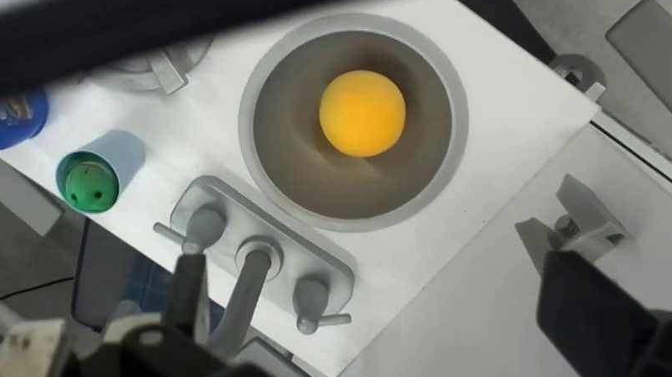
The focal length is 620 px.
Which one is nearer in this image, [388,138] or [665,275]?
[665,275]

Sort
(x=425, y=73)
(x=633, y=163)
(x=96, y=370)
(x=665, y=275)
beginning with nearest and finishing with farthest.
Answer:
(x=96, y=370) < (x=665, y=275) < (x=633, y=163) < (x=425, y=73)

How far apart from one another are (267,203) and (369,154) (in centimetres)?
8.8

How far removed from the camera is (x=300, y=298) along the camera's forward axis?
1.530 ft

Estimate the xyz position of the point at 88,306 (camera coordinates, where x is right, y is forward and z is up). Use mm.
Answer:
(-525, 1250, -250)

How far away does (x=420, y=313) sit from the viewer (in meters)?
0.47

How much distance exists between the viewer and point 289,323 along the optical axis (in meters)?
0.52

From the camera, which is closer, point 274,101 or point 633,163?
point 633,163

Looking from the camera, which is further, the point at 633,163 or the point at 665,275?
the point at 633,163

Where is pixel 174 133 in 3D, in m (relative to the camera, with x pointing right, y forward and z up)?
(-0.124, 0.463, 0.042)

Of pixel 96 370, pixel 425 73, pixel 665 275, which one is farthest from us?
pixel 425 73

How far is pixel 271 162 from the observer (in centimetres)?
46.3

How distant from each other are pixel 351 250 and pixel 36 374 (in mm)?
398

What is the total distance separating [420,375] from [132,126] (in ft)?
0.92

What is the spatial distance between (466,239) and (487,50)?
0.14 metres

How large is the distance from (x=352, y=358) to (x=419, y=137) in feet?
0.65

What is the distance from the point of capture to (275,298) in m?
0.49

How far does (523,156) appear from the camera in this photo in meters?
0.45

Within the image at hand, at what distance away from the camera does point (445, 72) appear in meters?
0.43

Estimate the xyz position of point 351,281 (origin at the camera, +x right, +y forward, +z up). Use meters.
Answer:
(0.012, 0.486, -0.073)

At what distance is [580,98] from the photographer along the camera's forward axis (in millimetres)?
435

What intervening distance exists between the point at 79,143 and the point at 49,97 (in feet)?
0.14

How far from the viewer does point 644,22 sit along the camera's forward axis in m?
0.63
